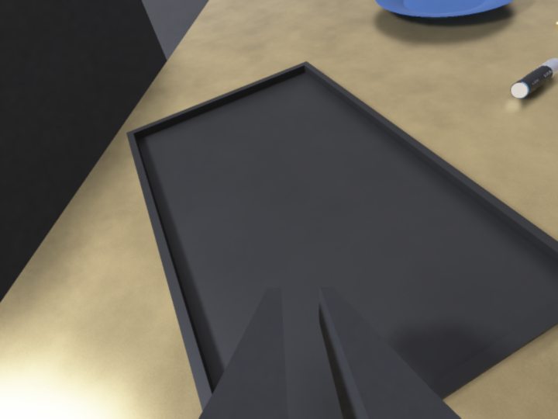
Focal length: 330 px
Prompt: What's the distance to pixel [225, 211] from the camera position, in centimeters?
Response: 24.5 centimeters

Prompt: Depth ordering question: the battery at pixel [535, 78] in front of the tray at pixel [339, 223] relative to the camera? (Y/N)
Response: N

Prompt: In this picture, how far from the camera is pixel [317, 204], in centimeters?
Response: 23.5 centimeters

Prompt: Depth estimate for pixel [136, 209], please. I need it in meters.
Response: 0.267 meters

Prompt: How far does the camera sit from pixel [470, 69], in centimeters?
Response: 31.9 centimeters

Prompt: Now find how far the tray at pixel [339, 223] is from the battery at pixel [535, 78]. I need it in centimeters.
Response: 21.2 centimeters

